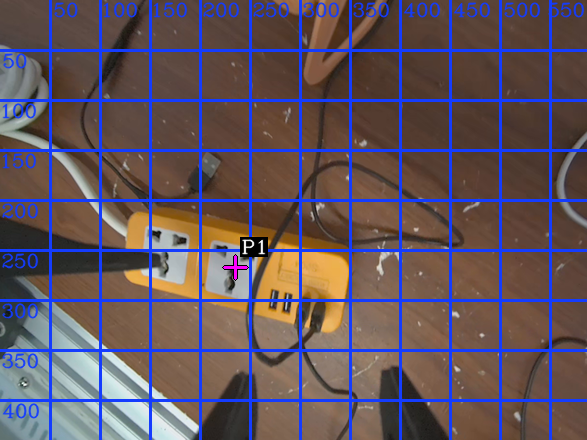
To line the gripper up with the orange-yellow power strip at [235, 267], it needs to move 5 cm to the left.
